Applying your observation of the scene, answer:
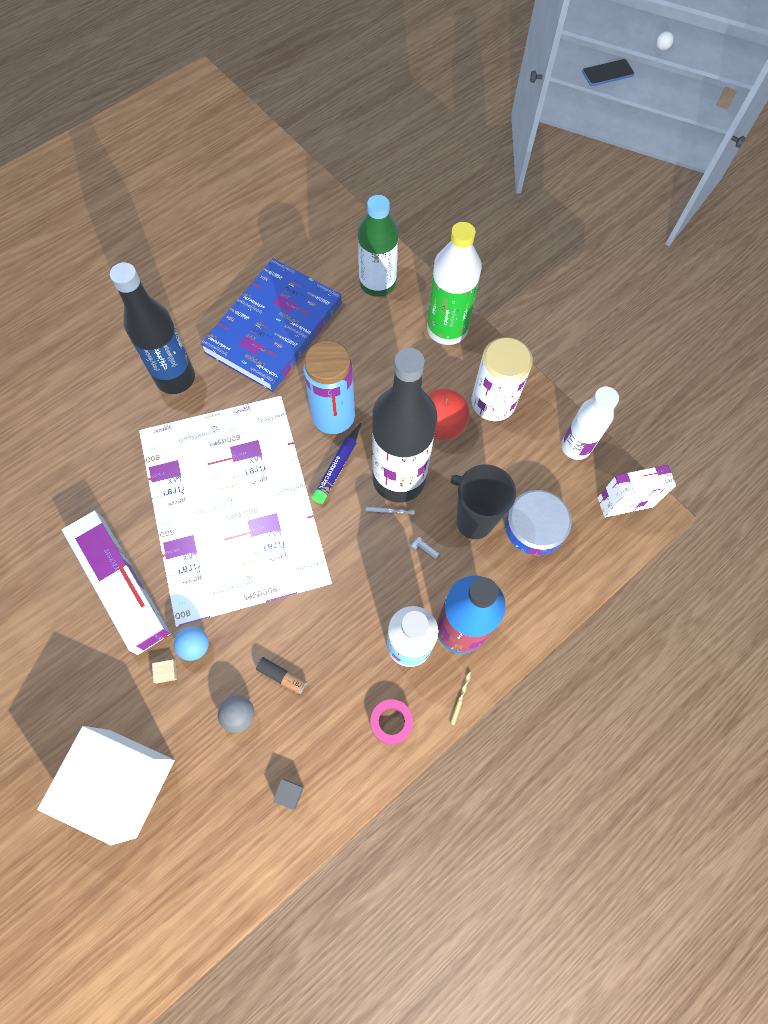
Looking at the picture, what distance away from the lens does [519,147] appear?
2073mm

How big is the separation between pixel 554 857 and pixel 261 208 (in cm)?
139.9

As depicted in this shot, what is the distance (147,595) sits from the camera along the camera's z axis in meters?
0.913

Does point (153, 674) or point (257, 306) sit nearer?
point (153, 674)

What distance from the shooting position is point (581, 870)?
147.7 cm

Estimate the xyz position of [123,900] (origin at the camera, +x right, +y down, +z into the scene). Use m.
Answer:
(-0.299, 0.446, 0.801)

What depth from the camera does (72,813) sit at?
75.1 centimetres

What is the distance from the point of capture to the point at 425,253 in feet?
6.671

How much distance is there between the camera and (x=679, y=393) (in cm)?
188.3

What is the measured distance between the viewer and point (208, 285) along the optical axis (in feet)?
3.604

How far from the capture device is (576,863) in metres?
1.482

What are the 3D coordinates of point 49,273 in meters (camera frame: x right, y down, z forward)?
(-0.528, -0.376, 1.102)

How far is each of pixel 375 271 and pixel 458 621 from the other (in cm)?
55.8

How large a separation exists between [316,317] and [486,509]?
0.389m

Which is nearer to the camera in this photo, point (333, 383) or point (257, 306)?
point (333, 383)

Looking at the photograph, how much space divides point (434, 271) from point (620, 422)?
106.4cm

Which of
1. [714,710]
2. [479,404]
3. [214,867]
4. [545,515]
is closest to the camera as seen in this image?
[214,867]
